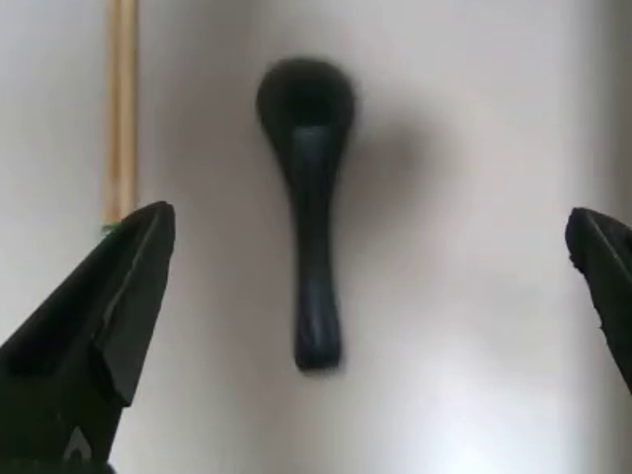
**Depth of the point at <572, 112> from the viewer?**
It's about 0.253 metres away.

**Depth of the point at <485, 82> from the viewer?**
It's about 0.252 metres away.

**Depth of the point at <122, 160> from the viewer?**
It's about 0.234 metres away.

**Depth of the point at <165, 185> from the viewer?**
It's about 0.237 metres away.

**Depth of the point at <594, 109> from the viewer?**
It's about 0.253 metres away.

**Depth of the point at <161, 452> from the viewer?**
It's about 0.233 metres away.

